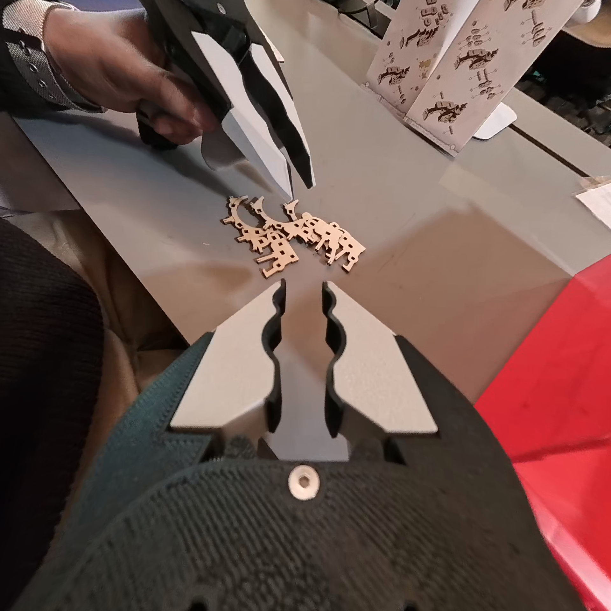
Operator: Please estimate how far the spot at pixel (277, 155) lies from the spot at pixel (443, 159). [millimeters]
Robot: The distance is about 271 mm.
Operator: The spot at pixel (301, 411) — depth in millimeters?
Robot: 163 mm or so.
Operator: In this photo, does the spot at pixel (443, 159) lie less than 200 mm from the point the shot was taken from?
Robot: no
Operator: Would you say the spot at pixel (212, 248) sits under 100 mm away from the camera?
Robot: no
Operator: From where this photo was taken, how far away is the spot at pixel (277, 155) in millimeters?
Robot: Its depth is about 172 mm.
